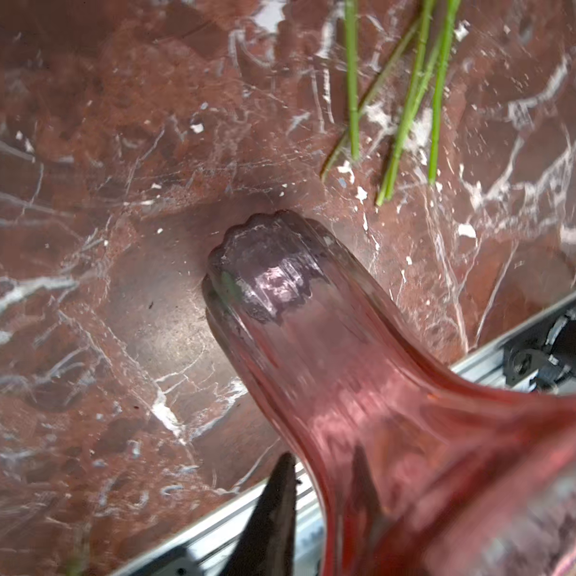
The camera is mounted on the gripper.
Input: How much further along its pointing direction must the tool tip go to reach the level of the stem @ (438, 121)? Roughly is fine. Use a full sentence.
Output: Projected onto the approach axis, the distance from the fingertips to the stem @ (438, 121) comes to 9 in.
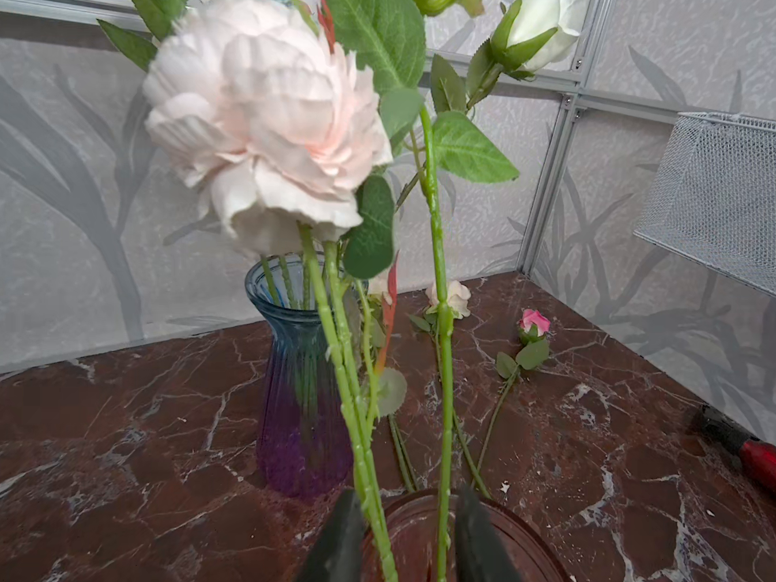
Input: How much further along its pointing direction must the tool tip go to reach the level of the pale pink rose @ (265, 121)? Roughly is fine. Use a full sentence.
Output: Projected onto the approach axis, the distance from the fingertips to the pale pink rose @ (265, 121) comes to 2 in.
